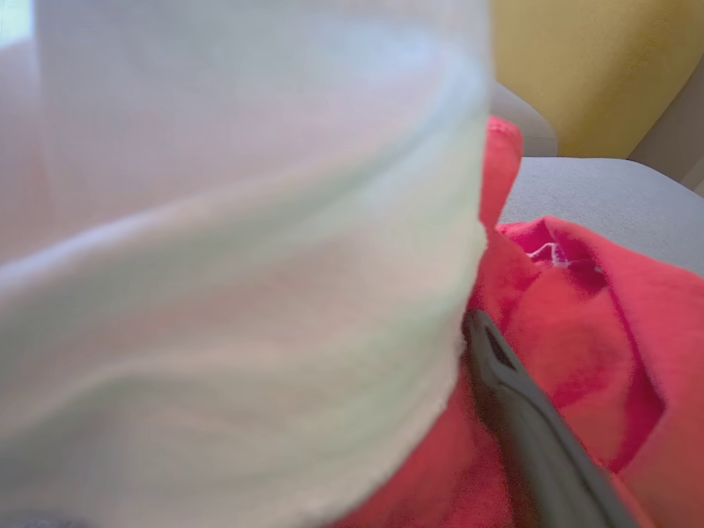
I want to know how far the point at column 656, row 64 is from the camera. 68.3 cm
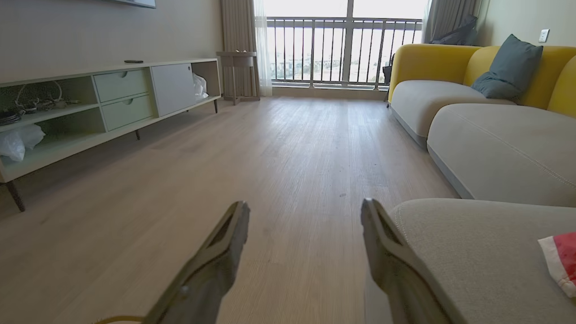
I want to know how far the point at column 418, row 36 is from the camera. 360.9 cm
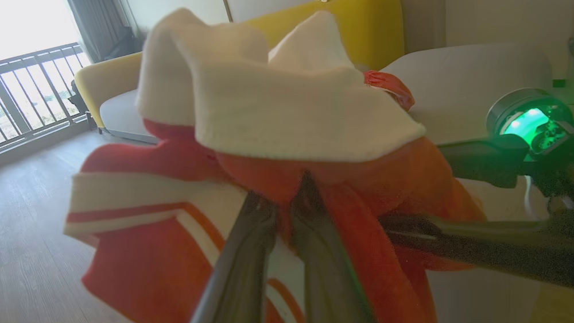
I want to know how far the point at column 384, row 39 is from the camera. 129.6 cm
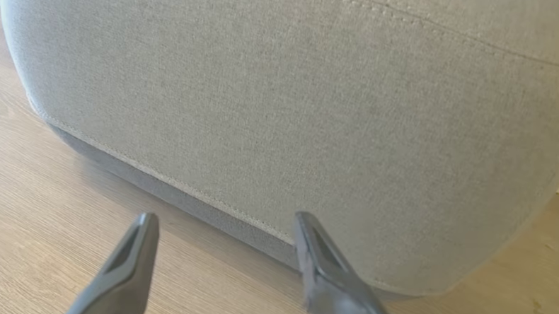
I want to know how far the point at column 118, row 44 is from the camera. 29.8 cm
